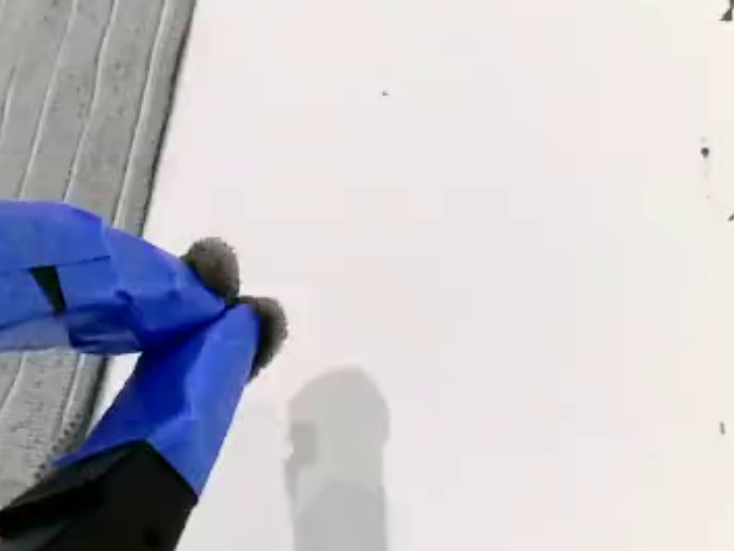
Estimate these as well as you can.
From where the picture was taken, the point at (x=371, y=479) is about 151 mm away.
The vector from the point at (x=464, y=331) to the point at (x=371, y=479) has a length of 28 mm.
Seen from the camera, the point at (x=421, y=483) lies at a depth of 145 mm.
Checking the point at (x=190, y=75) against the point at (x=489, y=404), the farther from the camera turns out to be the point at (x=190, y=75).
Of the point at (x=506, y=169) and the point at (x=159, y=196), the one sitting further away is the point at (x=159, y=196).
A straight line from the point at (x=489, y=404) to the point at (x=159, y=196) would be 99 mm long.
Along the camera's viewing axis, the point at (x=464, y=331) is 147 mm out.
